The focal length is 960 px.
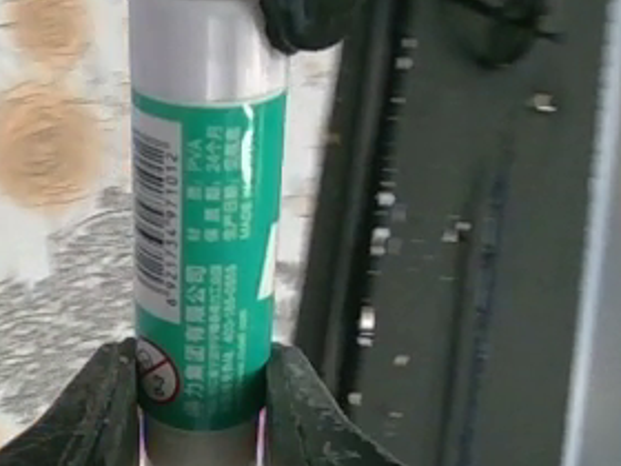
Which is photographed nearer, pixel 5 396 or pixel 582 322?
pixel 5 396

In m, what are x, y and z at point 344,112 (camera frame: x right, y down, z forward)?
(0.012, -0.048, 0.381)

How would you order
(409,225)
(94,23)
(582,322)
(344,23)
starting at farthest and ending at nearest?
(582,322) > (409,225) > (94,23) > (344,23)

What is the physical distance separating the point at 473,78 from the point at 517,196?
0.06 m

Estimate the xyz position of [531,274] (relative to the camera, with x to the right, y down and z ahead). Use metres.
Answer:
(0.095, 0.018, 0.430)

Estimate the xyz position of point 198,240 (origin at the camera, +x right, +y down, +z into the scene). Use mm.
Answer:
(-14, 1, 118)

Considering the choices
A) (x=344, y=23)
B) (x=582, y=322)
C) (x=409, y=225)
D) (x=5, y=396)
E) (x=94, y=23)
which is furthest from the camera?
(x=582, y=322)

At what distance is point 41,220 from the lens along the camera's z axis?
30.4 centimetres

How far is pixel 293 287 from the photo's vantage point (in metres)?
0.36

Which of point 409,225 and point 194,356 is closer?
point 194,356

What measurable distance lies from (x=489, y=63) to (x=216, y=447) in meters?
0.32

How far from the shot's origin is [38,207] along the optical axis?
305mm

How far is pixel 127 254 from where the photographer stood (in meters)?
0.32

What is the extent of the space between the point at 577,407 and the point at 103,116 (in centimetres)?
25.5

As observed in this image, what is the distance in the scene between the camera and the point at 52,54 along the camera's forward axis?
1.019ft

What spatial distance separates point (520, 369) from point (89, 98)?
0.22 m

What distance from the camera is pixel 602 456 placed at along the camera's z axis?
0.45 m

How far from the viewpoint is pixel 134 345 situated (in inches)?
5.28

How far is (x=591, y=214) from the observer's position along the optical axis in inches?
17.92

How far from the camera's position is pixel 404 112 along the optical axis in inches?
15.56
